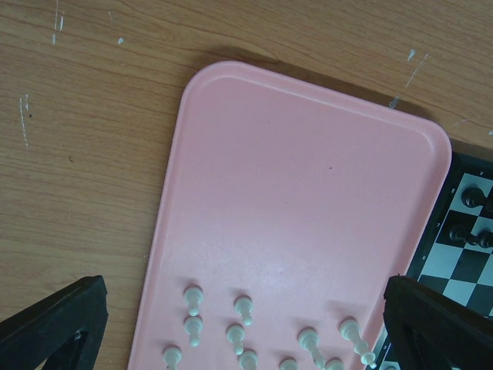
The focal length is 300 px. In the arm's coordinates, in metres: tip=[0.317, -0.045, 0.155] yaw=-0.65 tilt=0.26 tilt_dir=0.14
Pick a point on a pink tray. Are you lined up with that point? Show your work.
Pink tray: pixel (302, 186)
Where the gripper would land: (212, 186)
Offset right in the picture ≈ 0.072 m
Offset up in the picture ≈ -0.003 m
Picture right, in the arm's axes = (cos(yaw), sin(yaw)) = (cos(-0.65), sin(-0.65)) = (0.796, -0.605)
Picture up, in the arm's axes = (-sin(yaw), cos(yaw)) = (0.605, 0.796)
Move = offset right * picture right + offset up * picture up = 0.072 * (0.796, -0.605) + (-0.003) * (0.605, 0.796) = (0.055, -0.046) m
Goal = tip + move = (0.317, -0.045) + (0.055, -0.046) = (0.372, -0.091) m
Distance to move = sqrt(0.055^2 + (-0.046)^2) = 0.072 m
Lined up (within 0.02 m)? 0.072 >= 0.02, so no
